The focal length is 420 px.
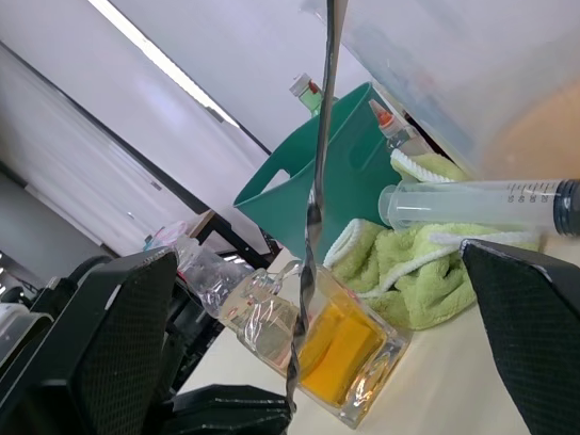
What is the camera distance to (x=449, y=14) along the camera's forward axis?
286 mm

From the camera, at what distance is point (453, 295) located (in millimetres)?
346

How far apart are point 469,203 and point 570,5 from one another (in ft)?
0.49

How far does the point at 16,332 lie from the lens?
0.512 ft

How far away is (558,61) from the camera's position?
29.0 centimetres

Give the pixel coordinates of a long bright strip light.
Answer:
(174, 70)

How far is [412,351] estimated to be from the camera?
1.175ft

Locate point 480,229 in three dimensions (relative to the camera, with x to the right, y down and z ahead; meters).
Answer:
(0.154, 0.010, 0.342)

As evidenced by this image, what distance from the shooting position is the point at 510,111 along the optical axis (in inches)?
12.47

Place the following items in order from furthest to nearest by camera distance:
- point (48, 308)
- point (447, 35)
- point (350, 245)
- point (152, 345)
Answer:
point (350, 245) → point (447, 35) → point (48, 308) → point (152, 345)

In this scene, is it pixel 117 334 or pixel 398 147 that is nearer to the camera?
pixel 117 334

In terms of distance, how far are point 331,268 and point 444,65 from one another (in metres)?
0.23

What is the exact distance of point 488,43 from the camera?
29.0 centimetres

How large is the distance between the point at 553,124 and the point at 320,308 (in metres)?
0.22

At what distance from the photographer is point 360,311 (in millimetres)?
350

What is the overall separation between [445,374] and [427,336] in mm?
46

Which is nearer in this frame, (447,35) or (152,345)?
(152,345)

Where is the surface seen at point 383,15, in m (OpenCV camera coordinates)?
(0.067, -0.146, 0.306)
